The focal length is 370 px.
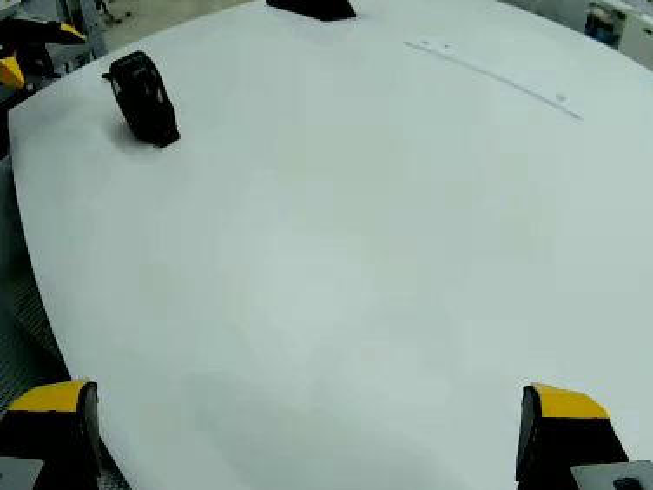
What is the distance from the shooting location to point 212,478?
160 mm

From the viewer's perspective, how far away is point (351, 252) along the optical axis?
254 mm

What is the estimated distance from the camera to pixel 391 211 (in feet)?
0.92

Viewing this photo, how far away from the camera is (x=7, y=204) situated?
0.31 metres

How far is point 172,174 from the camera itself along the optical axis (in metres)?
0.30

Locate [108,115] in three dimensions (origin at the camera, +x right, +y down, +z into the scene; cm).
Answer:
(-27.0, -15.4, 37.7)

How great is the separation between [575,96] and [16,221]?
0.76m

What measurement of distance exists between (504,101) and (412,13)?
1.182ft

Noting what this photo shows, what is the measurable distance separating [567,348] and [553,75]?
1.521ft

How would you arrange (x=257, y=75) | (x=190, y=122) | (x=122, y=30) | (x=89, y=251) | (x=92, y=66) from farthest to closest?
(x=122, y=30)
(x=92, y=66)
(x=257, y=75)
(x=190, y=122)
(x=89, y=251)

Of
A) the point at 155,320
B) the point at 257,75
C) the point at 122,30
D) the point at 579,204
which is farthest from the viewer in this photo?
the point at 122,30

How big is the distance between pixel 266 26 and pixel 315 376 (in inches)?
22.22

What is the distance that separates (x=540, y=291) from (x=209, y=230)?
248mm

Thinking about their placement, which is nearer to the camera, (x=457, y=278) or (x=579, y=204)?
(x=457, y=278)

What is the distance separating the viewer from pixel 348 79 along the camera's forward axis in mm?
411

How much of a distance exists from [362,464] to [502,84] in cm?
46.9

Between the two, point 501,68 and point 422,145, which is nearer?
point 422,145

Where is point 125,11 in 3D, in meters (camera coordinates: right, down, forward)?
(-2.189, -2.495, 2.967)

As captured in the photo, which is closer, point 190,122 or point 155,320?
point 155,320

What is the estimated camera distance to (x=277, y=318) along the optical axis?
223 millimetres

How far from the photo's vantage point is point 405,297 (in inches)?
9.15

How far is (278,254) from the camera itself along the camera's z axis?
0.25m

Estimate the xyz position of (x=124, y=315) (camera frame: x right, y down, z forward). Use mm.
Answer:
(-135, 51, 219)
